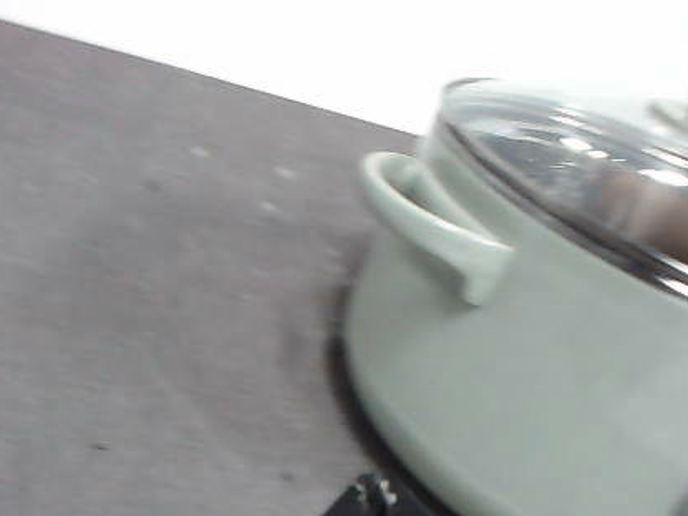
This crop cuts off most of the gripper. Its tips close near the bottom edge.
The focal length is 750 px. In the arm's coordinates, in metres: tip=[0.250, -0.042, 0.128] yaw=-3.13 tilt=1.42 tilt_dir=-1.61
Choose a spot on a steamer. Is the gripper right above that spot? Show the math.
Steamer: at (562, 430)
Spot straight below the gripper: below the image
Offset right in the image ≈ 0.082 m
Offset up in the image ≈ 0.108 m
Image right, in the arm's axes = (cos(yaw), sin(yaw)) = (cos(-3.13), sin(-3.13)) = (-1.000, -0.012)
Image up, in the arm's axes = (-sin(yaw), cos(yaw)) = (0.012, -1.000)
Move = offset right · image right + offset up · image up = 0.082 · (-1.000, -0.012) + 0.108 · (0.012, -1.000) = (-0.081, -0.109) m
Target = tip + move = (0.250, -0.042) + (-0.081, -0.109) = (0.169, -0.151) m
Length of the move = √((-0.081)² + (-0.109)²) = 0.136 m
Lined up (within 0.02 m)? 0.136 ≥ 0.02, so no
